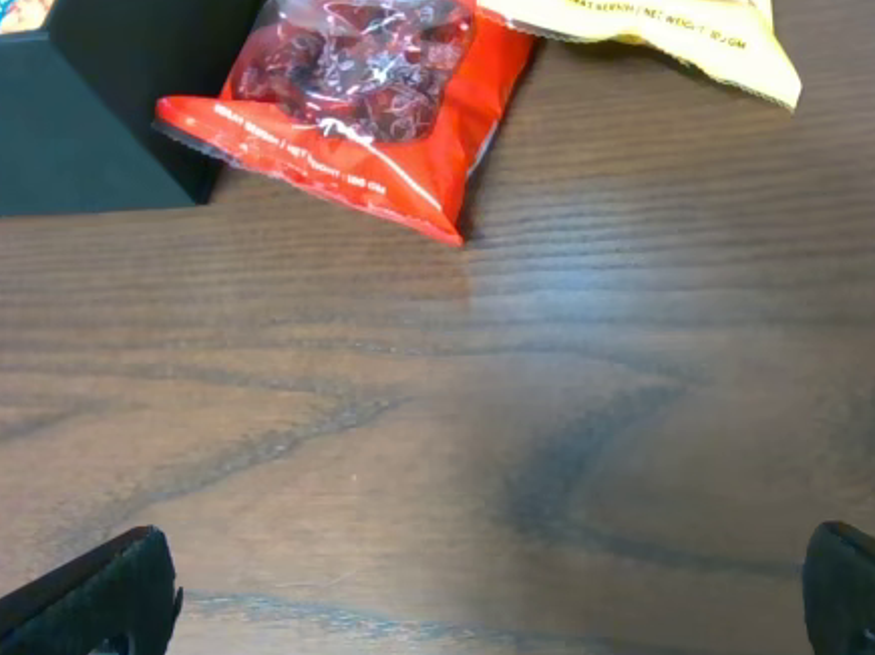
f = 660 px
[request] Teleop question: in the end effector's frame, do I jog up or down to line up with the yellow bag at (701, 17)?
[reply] Up.
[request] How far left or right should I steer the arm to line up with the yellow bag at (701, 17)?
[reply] Right 70 millimeters.
